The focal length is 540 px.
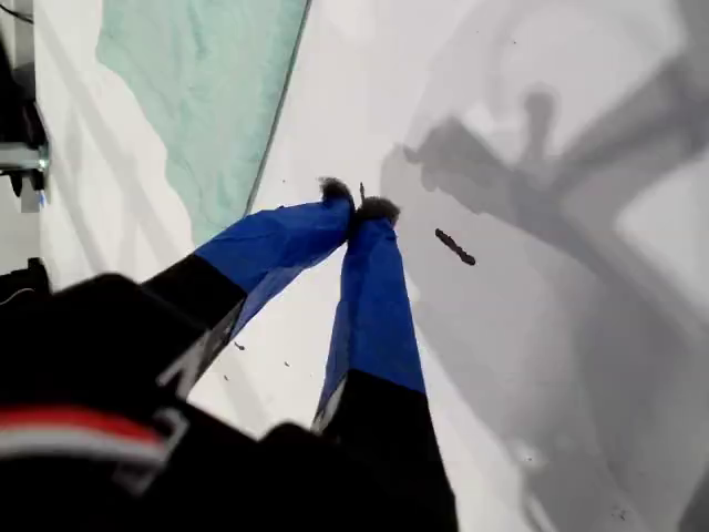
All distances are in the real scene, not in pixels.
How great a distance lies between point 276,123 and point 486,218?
0.353 feet

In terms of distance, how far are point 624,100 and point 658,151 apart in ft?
0.043

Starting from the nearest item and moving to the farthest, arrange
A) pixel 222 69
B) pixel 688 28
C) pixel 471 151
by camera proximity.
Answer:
pixel 688 28
pixel 471 151
pixel 222 69

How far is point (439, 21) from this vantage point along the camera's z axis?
148 millimetres

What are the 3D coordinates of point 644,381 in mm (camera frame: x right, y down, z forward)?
(67, 26, 125)

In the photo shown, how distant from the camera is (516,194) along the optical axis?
0.140 meters

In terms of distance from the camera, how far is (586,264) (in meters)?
0.129

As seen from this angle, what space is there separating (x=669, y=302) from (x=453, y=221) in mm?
59

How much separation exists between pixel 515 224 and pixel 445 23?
0.057m

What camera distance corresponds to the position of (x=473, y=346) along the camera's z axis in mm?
162

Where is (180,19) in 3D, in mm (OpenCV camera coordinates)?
(-83, -119, 264)

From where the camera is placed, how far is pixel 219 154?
261mm

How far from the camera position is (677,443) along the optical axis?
0.399ft

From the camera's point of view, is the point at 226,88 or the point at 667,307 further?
the point at 226,88

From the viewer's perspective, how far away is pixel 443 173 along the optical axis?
15.7 cm

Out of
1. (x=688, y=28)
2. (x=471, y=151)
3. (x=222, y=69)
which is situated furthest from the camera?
(x=222, y=69)

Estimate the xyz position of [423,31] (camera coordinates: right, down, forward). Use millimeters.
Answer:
(20, -66, 153)

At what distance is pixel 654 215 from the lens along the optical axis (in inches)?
4.56

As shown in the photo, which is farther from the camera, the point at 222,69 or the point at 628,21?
the point at 222,69

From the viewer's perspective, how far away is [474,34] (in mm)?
141

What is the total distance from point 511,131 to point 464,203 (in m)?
0.024

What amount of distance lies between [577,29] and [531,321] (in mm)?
71
